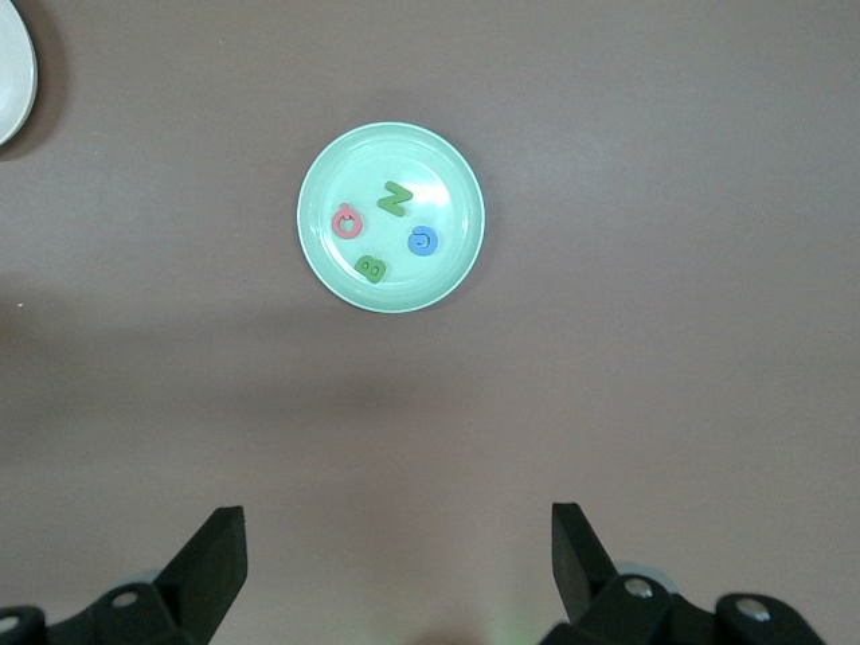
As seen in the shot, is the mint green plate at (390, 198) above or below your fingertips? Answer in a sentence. In the shot, the mint green plate at (390, 198) is above the fingertips.
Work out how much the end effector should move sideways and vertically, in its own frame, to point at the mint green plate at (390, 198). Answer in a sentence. It's 3.2 centimeters to the left and 14.9 centimeters up in the gripper's frame.
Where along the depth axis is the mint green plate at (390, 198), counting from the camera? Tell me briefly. Looks like 56.5 centimeters.
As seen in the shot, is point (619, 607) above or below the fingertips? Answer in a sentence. In the shot, point (619, 607) is below the fingertips.
